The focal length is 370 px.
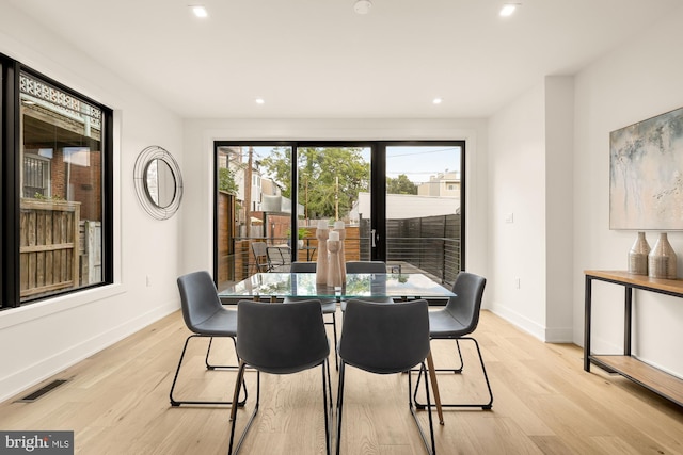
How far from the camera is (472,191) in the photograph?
4.87m

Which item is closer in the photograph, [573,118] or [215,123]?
[573,118]

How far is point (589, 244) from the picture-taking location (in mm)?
3299

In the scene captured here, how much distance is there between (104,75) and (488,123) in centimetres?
433

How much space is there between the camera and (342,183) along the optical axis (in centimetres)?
504

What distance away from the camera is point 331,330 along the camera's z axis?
390cm

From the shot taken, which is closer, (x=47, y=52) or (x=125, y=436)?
(x=125, y=436)

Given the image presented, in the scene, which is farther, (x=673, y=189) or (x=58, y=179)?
(x=58, y=179)

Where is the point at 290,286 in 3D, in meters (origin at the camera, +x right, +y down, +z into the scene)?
(-0.33, 0.38, 2.40)

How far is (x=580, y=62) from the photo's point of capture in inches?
127

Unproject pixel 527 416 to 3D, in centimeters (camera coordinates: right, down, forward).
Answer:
(107, 109, 214)

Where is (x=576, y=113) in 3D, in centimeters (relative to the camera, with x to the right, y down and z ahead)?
(219, -106, 346)

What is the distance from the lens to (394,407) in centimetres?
224

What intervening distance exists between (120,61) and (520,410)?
13.3 ft

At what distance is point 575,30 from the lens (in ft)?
8.85

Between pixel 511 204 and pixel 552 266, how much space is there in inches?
37.1

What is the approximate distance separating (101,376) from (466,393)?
2.56 m

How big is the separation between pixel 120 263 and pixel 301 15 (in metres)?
2.82

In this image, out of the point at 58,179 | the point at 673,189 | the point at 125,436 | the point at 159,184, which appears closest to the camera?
the point at 125,436

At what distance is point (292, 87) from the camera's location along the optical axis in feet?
12.5

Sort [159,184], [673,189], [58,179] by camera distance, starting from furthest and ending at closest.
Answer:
[159,184] → [58,179] → [673,189]

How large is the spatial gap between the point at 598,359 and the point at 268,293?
243 cm

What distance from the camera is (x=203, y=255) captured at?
4.92 metres
